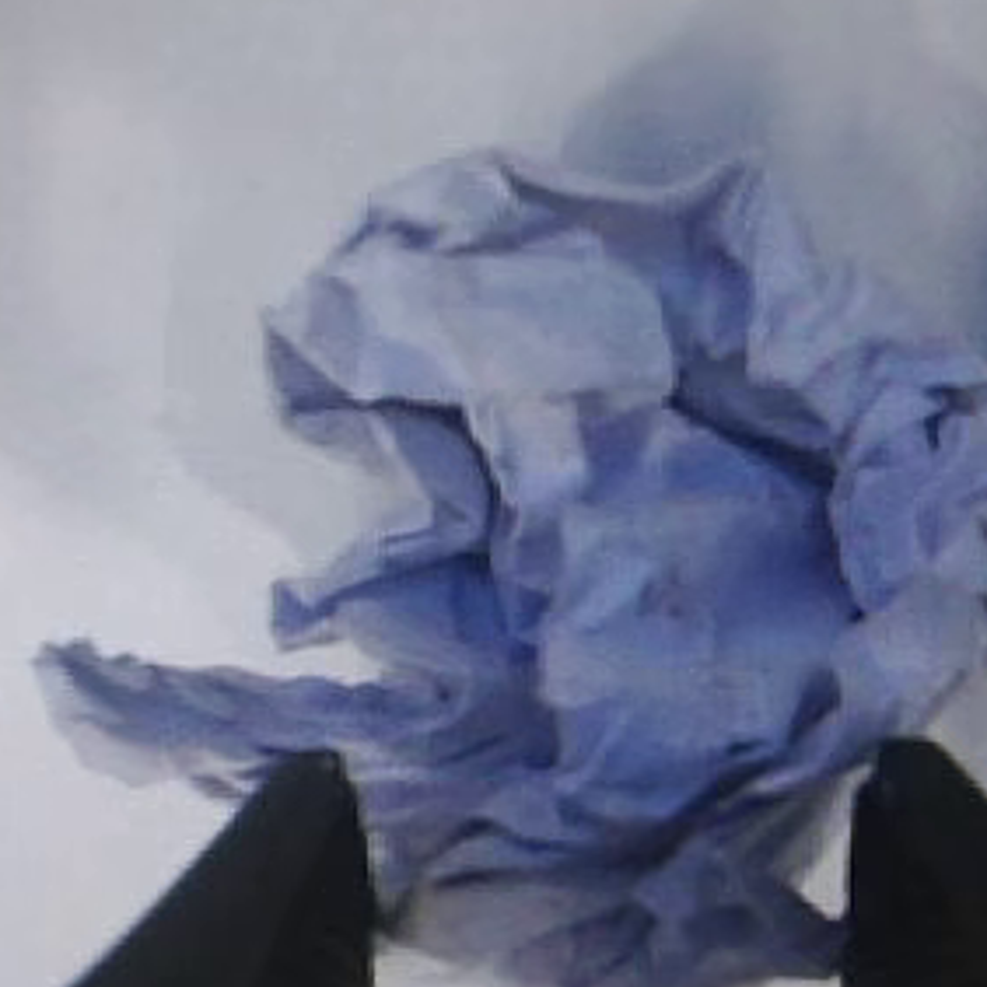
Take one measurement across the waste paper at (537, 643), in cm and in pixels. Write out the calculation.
Actual size ≈ 6.0 cm
Endpoints: (380, 901), (795, 224)
Apparent size = √((795 − 380)² + (901 − 224)²) = 794 px
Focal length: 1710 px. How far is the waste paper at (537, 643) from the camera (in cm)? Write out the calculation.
Depth = focal length × actual size ÷ apparent size = 1710 × 6.0 ÷ 794 = 12.9 cm
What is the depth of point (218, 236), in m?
0.16
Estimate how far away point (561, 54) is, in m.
0.15
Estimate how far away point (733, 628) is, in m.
0.12
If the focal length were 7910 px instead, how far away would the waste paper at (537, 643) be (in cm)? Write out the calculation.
Depth = focal length × actual size ÷ apparent size = 7910 × 6.0 ÷ 794 = 59.8 cm
